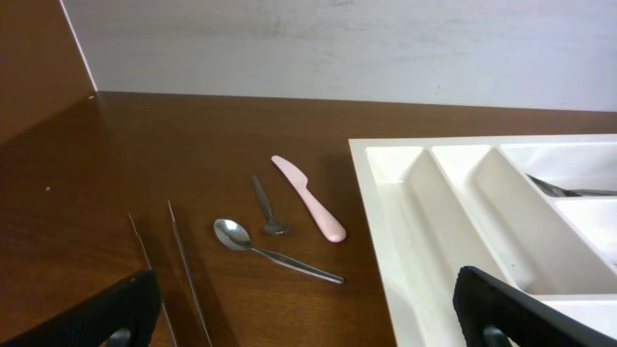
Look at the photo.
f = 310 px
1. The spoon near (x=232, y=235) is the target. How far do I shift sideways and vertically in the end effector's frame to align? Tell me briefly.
The gripper should go 8.0 cm left and 13.0 cm down.
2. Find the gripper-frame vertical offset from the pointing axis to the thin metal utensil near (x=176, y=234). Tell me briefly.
It's 13.1 cm down.
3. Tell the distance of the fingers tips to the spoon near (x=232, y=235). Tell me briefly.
24.7 cm.
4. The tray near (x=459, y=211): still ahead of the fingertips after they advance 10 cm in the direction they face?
yes
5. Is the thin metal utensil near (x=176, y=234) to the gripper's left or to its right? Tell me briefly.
For the thin metal utensil near (x=176, y=234), it's left.
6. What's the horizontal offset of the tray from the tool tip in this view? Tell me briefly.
Best guess: 14.3 cm right.
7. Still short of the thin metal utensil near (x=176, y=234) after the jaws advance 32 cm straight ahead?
no
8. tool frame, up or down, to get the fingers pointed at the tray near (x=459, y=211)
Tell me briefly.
Move the gripper down.
